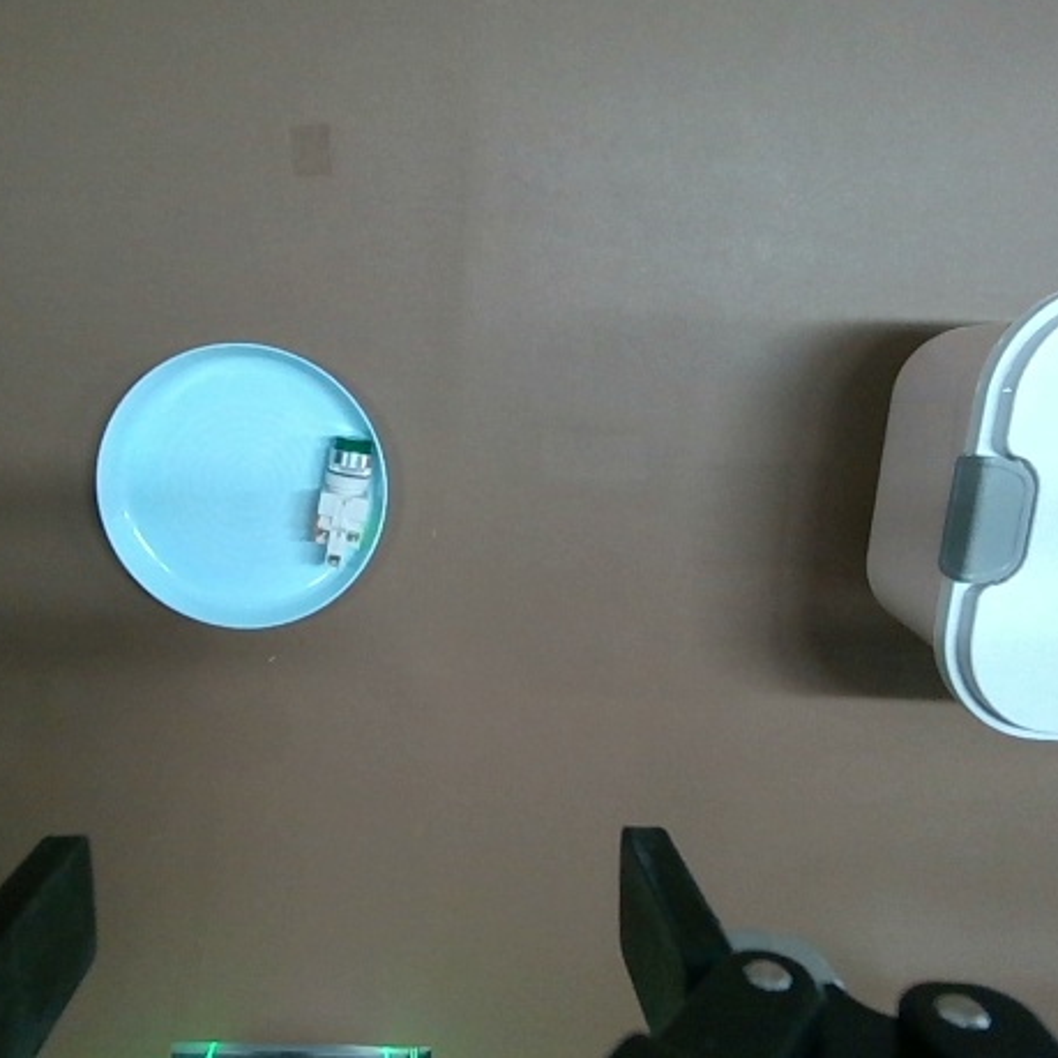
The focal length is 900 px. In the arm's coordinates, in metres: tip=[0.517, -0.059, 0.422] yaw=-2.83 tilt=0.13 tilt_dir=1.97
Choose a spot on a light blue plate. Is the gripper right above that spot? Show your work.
Light blue plate: at (213, 452)
Going straight down, the gripper lands at: (394, 469)
Error right in the image ~ -0.117 m
Error up in the image ~ 0.014 m
Image right, in the arm's axes = (cos(yaw), sin(yaw)) = (cos(-2.83), sin(-2.83)) = (-0.952, -0.307)
Image up, in the arm's axes = (-sin(yaw), cos(yaw)) = (0.307, -0.952)
Move = error right * image right + error up * image up = -0.117 * (-0.952, -0.307) + 0.014 * (0.307, -0.952) = (0.116, 0.023) m
Target = tip + move = (0.517, -0.059) + (0.116, 0.023) = (0.633, -0.036) m
Length of the move = sqrt(0.116**2 + 0.023**2) = 0.118 m
Lined up (within 0.02 m)? 0.118 >= 0.02, so no
